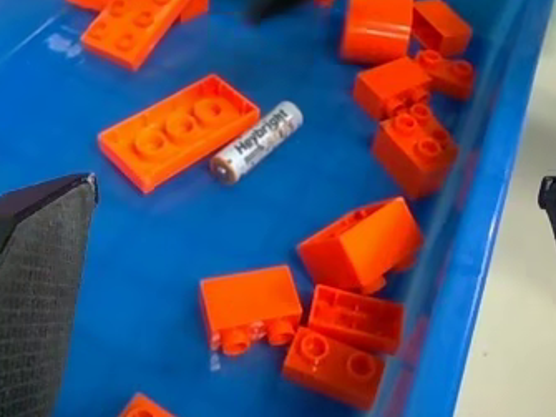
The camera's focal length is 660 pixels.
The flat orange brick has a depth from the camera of 0.265 m.
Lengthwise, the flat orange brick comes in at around 0.060 m.
